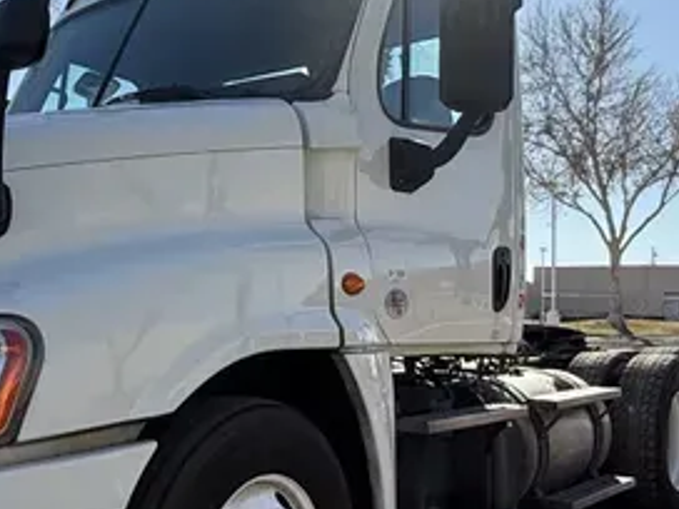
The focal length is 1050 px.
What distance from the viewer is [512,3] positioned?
4.07 meters

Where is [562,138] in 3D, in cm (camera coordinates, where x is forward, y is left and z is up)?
(3481, -710, 372)

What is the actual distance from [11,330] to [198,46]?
5.89 feet

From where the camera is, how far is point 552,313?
927 cm

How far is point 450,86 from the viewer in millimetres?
3890

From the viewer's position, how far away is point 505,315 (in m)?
4.80

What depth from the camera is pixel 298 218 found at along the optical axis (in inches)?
137

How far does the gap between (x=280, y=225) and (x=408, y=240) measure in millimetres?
750

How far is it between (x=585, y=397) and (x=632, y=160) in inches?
1200

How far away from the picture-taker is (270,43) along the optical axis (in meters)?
3.89

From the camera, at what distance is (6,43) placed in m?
2.65

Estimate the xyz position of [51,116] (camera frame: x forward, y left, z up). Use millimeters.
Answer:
(3099, 864, 415)

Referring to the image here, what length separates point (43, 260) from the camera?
272 centimetres

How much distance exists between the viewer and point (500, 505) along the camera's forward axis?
188 inches

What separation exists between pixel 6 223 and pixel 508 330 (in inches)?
108

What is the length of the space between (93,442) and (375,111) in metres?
1.75

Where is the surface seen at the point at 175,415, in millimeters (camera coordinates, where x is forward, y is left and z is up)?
(2939, 463, -454)

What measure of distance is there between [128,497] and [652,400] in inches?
186
